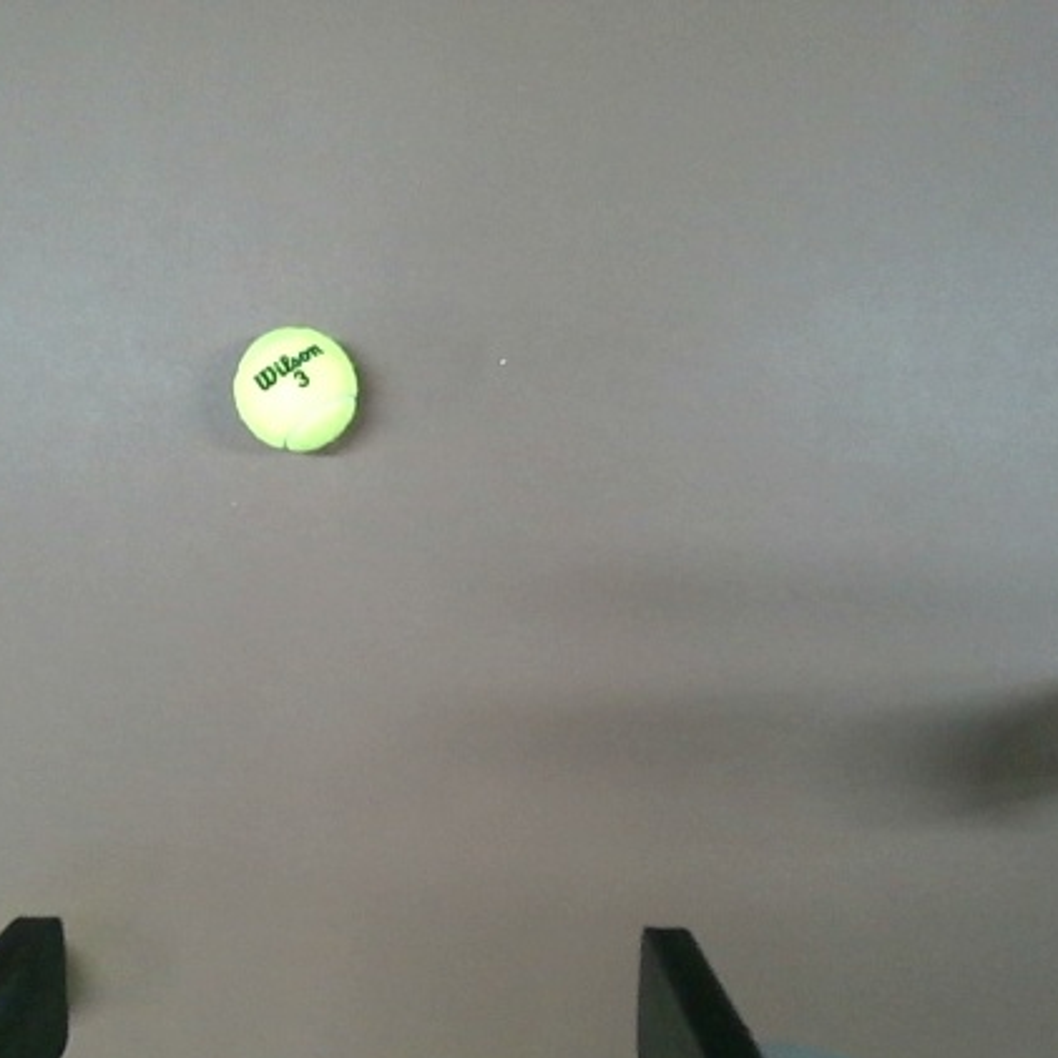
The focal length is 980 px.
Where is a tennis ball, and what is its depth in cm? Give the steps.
Position in the image: (292, 378)
Edge pixels: (234, 389), (358, 389)
Size in pixels = 358 − 234 = 124 px
Physical size ≈ 6.8 cm
Distance from the camera = focal length × physical size / size in pixels = 980 × 6.8 / 124 = 53.7 cm
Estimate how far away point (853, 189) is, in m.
0.571
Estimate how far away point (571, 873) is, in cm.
63.9
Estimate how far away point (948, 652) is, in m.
0.620
